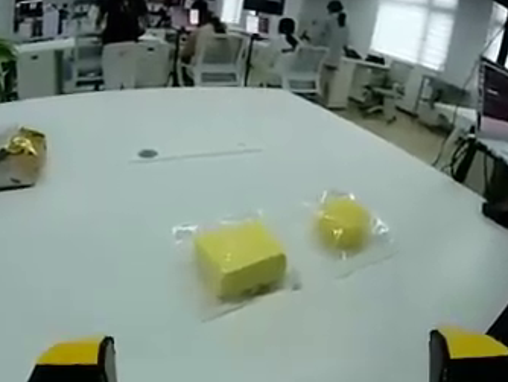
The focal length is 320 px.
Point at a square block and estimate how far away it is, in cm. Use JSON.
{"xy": [239, 256], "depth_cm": 34.2}
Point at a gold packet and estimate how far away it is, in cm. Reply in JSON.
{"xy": [15, 155], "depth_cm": 40.9}
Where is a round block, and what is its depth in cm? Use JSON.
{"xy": [342, 221], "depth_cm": 44.0}
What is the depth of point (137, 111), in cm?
83.9
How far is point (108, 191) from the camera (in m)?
0.476
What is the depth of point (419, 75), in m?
4.550
